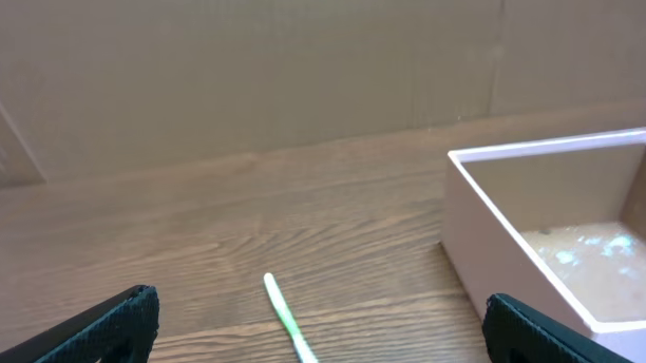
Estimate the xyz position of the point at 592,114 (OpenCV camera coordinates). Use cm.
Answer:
(47.2, -11.7, 59.9)

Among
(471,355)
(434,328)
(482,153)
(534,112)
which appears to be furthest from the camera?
(534,112)

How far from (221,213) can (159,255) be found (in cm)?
9.2

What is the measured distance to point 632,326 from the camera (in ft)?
0.48

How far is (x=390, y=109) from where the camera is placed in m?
0.60

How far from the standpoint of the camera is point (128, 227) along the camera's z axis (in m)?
0.44

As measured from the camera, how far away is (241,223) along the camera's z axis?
0.42 meters

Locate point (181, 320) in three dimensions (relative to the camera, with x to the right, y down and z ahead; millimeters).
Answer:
(-127, 124, 304)

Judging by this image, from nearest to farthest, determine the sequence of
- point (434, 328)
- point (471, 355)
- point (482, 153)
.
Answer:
1. point (471, 355)
2. point (434, 328)
3. point (482, 153)

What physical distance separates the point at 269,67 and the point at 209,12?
11.3 cm

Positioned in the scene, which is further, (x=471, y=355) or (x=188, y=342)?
(x=188, y=342)

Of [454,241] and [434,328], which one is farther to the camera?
[454,241]

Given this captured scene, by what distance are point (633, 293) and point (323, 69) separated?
463mm

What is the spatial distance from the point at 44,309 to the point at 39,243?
0.14 meters

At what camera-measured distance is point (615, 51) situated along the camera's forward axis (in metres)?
0.60

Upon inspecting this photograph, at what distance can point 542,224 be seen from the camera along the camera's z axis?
35.0cm

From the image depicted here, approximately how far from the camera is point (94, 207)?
50.1cm

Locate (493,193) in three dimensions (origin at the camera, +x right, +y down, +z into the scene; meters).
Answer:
(0.162, 0.012, 0.326)

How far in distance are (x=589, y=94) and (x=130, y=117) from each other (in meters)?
0.81

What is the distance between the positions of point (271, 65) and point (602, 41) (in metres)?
0.56

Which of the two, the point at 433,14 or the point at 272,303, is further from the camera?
the point at 433,14

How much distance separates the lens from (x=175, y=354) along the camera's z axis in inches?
10.80

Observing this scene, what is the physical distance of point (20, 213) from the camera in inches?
20.11
